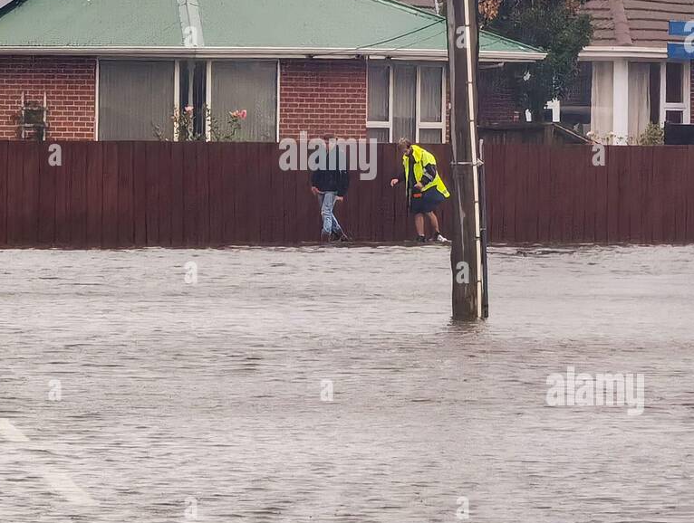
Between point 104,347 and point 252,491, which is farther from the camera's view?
point 104,347

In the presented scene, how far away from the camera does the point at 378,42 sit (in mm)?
41590

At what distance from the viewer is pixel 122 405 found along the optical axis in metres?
14.8

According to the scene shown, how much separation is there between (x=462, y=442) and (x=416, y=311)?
10316 mm

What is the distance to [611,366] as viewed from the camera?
17614 mm

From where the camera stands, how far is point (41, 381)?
642 inches

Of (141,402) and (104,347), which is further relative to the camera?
(104,347)

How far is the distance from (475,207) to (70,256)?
12.7 m

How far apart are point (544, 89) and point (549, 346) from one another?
2894 centimetres

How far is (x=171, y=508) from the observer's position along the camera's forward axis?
412 inches

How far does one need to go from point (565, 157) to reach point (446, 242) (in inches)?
117

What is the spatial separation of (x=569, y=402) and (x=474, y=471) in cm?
340

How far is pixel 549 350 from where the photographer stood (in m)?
19.0

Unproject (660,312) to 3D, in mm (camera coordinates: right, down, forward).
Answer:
(3355, 548, 23462)

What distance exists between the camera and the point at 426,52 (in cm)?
4142

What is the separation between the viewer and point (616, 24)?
50823 millimetres

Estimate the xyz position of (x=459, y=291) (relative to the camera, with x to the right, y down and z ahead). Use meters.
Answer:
(1.15, 0.31, 22.20)

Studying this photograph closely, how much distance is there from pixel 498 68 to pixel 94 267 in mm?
18736

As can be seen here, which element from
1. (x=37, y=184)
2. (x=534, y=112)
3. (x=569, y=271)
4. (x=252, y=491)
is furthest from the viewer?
(x=534, y=112)

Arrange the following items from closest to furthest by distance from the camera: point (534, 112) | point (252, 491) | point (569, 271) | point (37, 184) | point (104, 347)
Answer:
point (252, 491)
point (104, 347)
point (569, 271)
point (37, 184)
point (534, 112)

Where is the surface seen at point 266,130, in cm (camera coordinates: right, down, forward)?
(-153, -250, 4168)

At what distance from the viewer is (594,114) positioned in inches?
2017

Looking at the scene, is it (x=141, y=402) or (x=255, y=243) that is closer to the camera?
(x=141, y=402)
